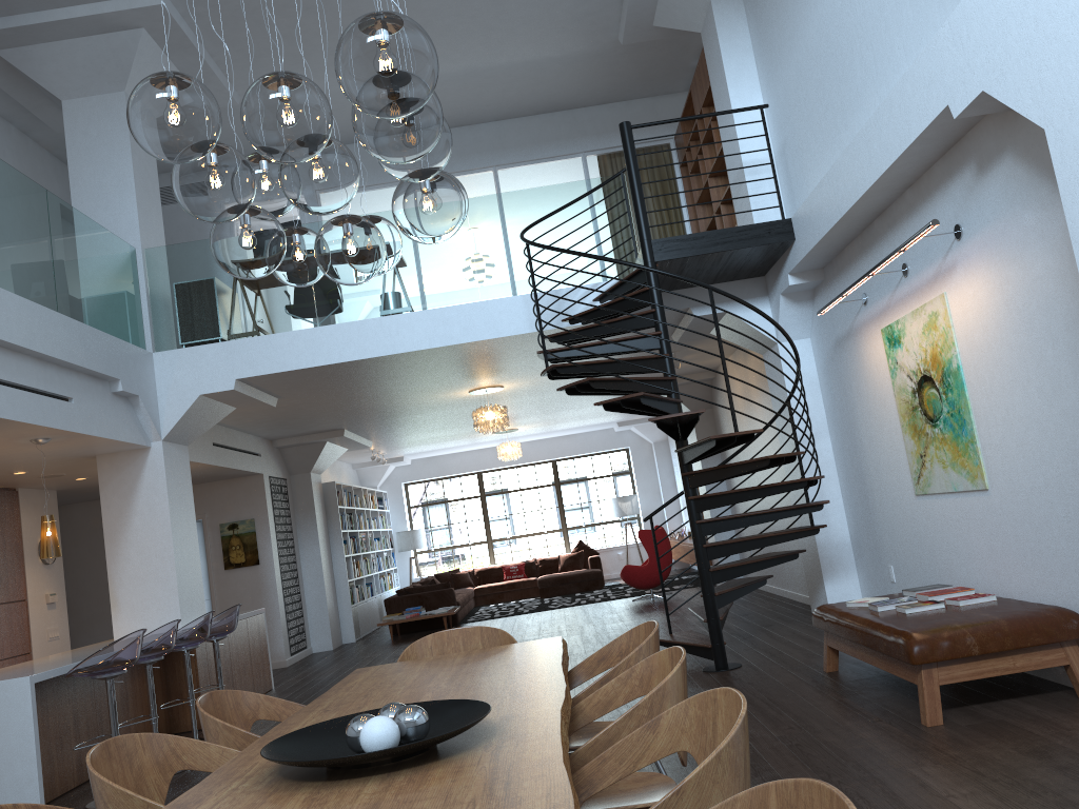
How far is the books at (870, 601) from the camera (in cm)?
592.7
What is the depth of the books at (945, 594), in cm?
565.4
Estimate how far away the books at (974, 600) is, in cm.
532.5
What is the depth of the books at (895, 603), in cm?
561.1
